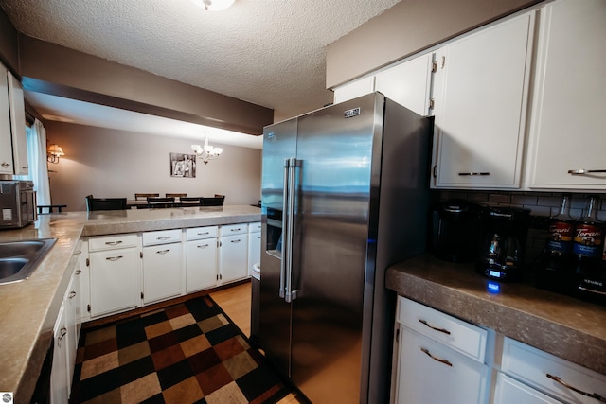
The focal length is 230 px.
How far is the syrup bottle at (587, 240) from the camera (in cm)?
96.5
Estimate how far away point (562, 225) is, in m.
1.028
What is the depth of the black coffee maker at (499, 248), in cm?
108.0
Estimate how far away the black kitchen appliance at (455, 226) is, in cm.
130.9
